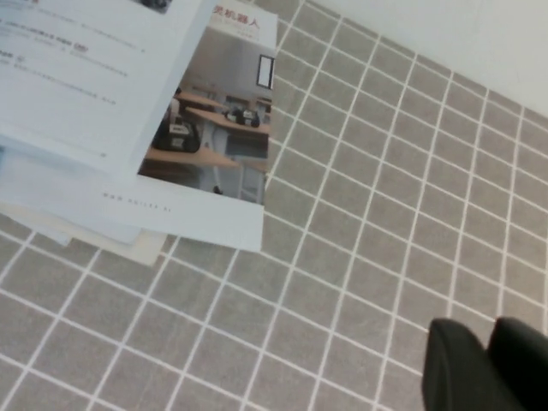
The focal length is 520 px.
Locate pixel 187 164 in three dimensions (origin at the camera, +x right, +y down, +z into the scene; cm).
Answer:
(-7.4, -4.5, 44.9)

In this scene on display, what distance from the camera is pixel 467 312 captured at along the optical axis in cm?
47.4

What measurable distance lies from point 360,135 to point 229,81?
142 millimetres

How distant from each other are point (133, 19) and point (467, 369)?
428 mm

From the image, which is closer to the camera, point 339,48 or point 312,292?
point 312,292

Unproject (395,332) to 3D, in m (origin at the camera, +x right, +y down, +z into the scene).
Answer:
(0.104, 0.098, 0.444)

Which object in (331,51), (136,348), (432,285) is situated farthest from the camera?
(331,51)

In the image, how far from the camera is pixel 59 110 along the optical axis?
38.8 cm

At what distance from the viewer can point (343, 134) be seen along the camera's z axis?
20.72 inches

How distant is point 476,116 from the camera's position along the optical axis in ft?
1.95

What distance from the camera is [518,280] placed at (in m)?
0.51

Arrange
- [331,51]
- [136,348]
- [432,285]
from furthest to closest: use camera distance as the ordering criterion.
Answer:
[331,51] > [432,285] > [136,348]

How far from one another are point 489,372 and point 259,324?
1.081 feet

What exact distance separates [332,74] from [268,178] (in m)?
0.16

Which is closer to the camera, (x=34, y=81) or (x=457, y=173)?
(x=34, y=81)

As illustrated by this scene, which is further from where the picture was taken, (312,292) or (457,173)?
(457,173)

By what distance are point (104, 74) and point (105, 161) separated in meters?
0.08

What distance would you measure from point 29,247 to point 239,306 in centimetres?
16.2

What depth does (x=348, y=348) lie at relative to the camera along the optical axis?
425 mm

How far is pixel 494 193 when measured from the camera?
0.55 m

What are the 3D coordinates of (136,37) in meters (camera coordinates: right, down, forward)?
(-0.113, -0.150, 0.436)

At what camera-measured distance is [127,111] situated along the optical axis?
405mm

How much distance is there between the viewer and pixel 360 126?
538 millimetres
